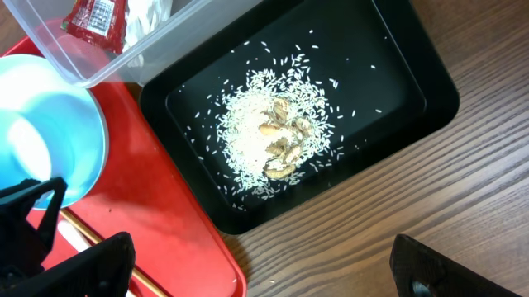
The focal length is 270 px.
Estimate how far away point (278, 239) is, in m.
0.324
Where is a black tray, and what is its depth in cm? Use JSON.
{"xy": [368, 33], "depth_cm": 27.2}
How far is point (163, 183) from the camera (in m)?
0.327
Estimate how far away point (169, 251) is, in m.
0.342
